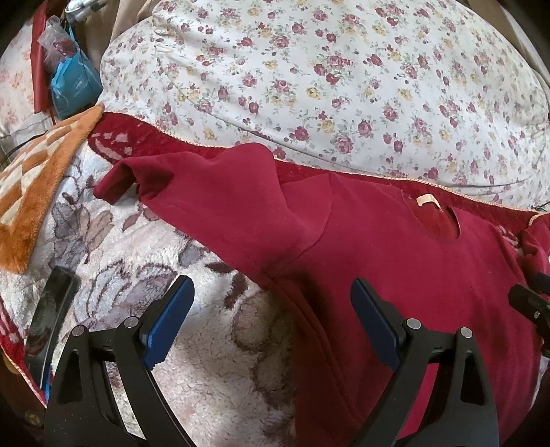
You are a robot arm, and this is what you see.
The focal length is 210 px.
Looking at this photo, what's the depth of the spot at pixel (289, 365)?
The camera is 11.5 centimetres from the spot at pixel (289, 365).

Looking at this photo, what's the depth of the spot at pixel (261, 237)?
The camera is 15.7 centimetres from the spot at pixel (261, 237).

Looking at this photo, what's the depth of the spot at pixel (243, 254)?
The camera is 15.3 centimetres from the spot at pixel (243, 254).

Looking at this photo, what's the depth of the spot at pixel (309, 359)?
The camera is 10.9 centimetres from the spot at pixel (309, 359).

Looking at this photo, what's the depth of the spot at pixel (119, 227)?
The camera is 22.6 centimetres from the spot at pixel (119, 227).

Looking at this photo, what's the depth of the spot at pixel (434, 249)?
The camera is 18.0 centimetres from the spot at pixel (434, 249).

